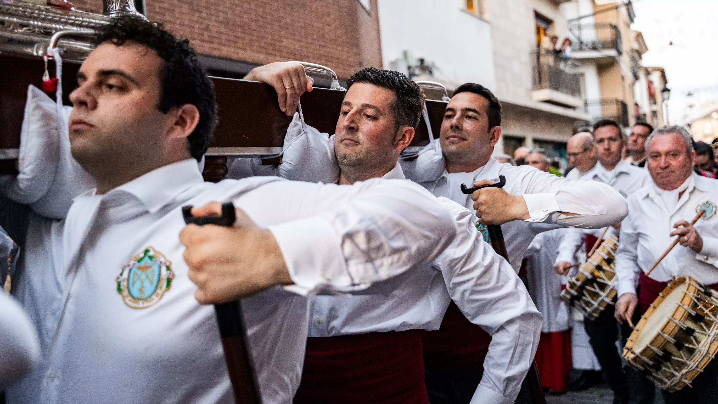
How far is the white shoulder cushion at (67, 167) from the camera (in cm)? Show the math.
Endpoints: (71, 108), (38, 213)
True size ≈ 26.2 cm
Apparent size = √((71 − 38)² + (213 − 108)²) = 110 px
Focal length ≈ 600 px
Distance from the camera = focal length × true size ÷ apparent size = 600 × 26.2 ÷ 110 = 142.9 cm
